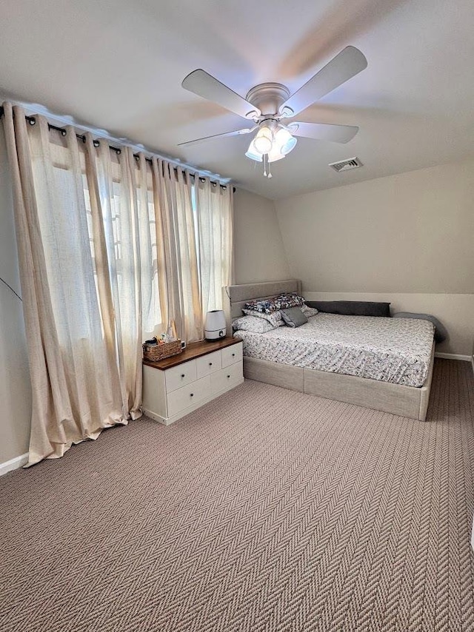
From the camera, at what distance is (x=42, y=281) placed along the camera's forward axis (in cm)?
197

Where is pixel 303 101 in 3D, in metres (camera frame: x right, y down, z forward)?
(0.38, -1.22, 1.58)

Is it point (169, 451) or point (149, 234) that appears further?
point (149, 234)

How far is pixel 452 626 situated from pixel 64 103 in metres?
3.35

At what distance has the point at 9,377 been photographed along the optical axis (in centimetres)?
195

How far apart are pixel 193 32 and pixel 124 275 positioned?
1.74 m

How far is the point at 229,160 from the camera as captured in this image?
2.88 metres

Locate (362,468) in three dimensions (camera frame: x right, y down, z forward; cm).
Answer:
(85, 104, 189)

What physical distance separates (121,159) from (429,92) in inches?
92.3

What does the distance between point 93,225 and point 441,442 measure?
325 centimetres

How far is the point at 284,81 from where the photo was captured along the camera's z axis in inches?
66.2

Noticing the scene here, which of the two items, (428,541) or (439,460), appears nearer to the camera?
(428,541)

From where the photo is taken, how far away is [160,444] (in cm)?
224

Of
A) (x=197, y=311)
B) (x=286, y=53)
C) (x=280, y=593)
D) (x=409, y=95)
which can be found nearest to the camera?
(x=280, y=593)

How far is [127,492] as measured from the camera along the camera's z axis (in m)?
1.75

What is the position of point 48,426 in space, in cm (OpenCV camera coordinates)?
(-142, 83, 210)

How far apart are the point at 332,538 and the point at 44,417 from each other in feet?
6.63

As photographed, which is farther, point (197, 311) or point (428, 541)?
point (197, 311)

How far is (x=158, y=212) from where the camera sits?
2750mm

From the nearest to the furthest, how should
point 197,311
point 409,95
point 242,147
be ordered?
point 409,95, point 242,147, point 197,311

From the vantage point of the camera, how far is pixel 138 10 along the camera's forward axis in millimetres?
1223

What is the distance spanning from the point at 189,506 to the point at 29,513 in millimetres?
926

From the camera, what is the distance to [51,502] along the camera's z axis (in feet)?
5.56
